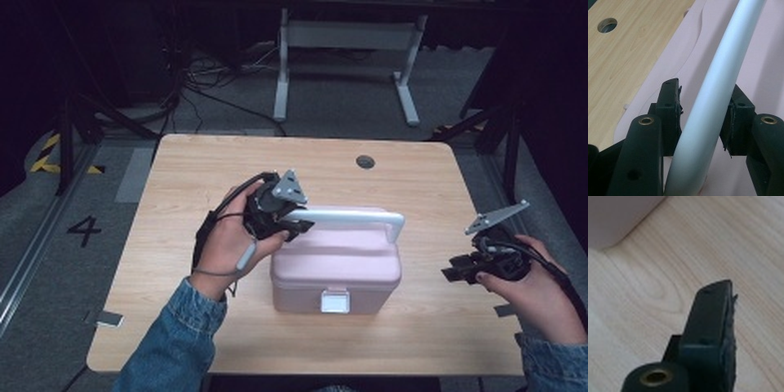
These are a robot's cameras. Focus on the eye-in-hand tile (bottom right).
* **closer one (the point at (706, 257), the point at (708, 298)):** the point at (708, 298)
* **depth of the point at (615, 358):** 0.232 metres
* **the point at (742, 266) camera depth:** 0.220 metres
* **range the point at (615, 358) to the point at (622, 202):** 0.088 metres
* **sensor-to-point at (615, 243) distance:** 0.232 metres
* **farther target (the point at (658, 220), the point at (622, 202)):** the point at (658, 220)
